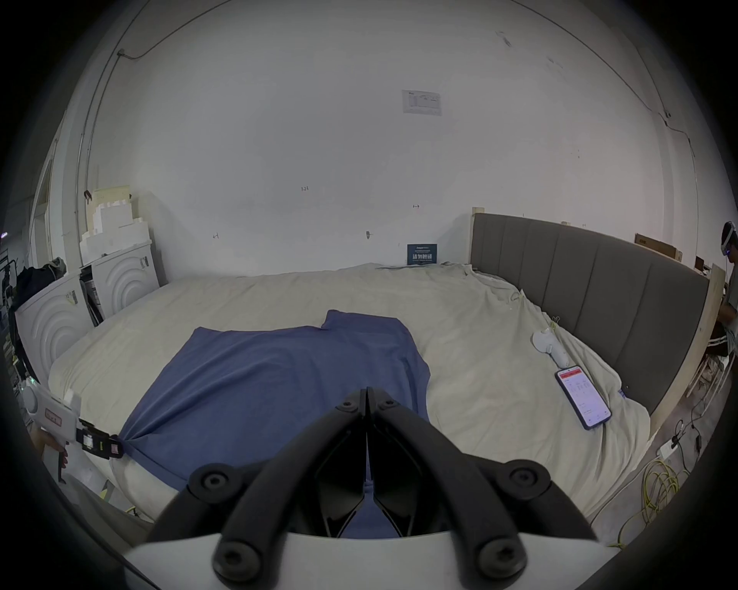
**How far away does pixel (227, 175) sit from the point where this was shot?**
~40.3 inches

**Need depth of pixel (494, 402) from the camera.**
~13.1 inches

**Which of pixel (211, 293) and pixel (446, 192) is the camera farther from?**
Pixel (446, 192)

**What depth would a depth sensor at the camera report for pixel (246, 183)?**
~41.5 inches

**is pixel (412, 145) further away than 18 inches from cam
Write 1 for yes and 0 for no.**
1

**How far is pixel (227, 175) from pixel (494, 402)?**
~63.1 inches

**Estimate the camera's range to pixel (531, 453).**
~8.7 inches

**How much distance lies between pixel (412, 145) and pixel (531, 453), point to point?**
~52.4 inches

